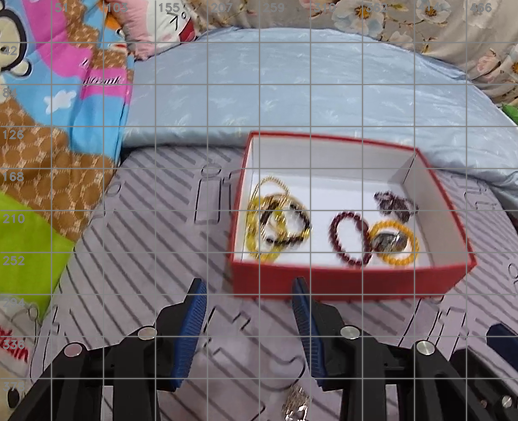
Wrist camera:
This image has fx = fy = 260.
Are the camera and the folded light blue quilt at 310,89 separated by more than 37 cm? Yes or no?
Yes

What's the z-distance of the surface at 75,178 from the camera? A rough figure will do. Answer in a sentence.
The range from the camera to the surface at 75,178 is 33 cm.

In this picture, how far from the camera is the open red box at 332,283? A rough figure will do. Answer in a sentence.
From the viewpoint of this photo, the open red box at 332,283 is 19 cm away.

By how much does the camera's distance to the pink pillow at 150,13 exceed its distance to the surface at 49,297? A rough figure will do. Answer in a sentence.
The pink pillow at 150,13 is more remote from the camera than the surface at 49,297 by 38 cm.

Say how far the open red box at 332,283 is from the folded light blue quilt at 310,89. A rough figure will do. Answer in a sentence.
The distance of the open red box at 332,283 from the folded light blue quilt at 310,89 is about 41 cm.

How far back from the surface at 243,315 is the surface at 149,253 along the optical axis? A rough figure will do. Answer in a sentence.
The front-to-back separation from the surface at 243,315 back to the surface at 149,253 is 4 cm.

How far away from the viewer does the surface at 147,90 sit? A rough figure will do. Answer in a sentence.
From the viewpoint of this photo, the surface at 147,90 is 47 cm away.

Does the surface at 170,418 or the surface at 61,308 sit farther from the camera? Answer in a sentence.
Depth comparison of the surface at 170,418 and the surface at 61,308: the farther is the surface at 61,308.

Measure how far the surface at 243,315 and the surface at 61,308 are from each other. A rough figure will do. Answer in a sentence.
A straight line from the surface at 243,315 to the surface at 61,308 would be 20 cm long.

